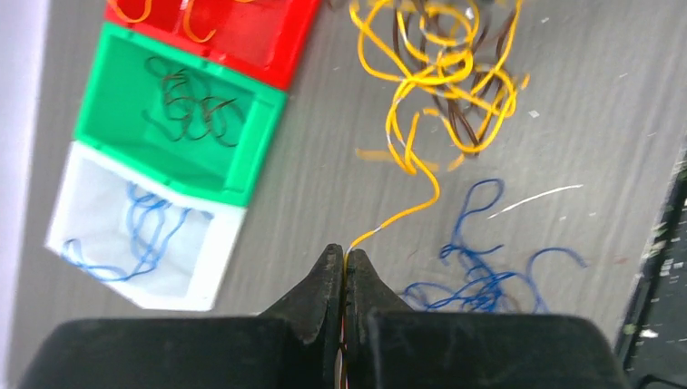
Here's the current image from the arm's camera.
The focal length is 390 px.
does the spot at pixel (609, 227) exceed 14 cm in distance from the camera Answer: Yep.
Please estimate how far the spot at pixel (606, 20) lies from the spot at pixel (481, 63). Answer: Approximately 10.1 cm.
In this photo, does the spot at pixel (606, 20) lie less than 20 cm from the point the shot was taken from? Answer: Nope.
